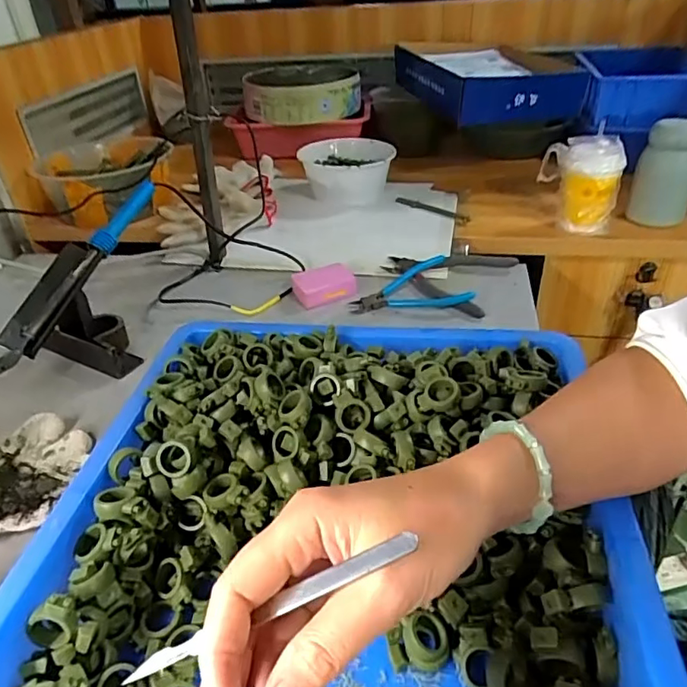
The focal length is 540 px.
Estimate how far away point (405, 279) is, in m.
0.69
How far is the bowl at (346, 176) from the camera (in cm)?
97.8
